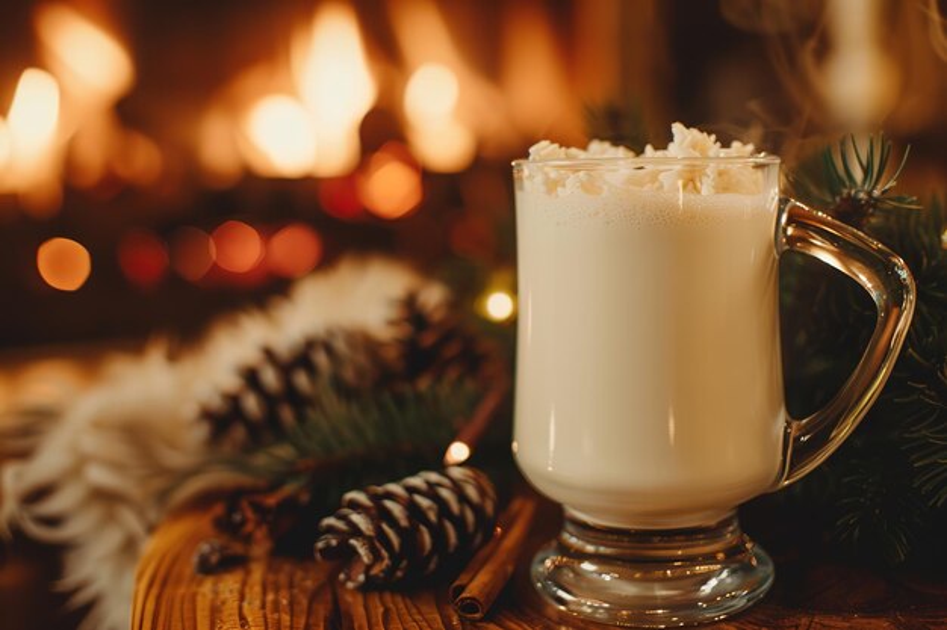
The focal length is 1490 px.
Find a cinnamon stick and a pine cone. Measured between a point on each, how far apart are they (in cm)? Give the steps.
Cinnamon stick: pixel (493, 562), depth ~ 46.9 cm
Pine cone: pixel (409, 526), depth ~ 46.3 cm
Difference in the image plane ~ 2.9 cm
Depth difference = 46.9 - 46.3 = 0.6 cm
Distance = sqrt(difference in the image plane**2 + depth difference**2) = sqrt(2.9**2 + 0.6**2) = 3.0 cm
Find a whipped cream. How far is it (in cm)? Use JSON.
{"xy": [645, 174], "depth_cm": 43.0}
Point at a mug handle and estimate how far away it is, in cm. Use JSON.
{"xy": [882, 340], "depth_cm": 44.1}
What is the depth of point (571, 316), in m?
0.446
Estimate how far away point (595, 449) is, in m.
0.444
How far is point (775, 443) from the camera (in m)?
0.455
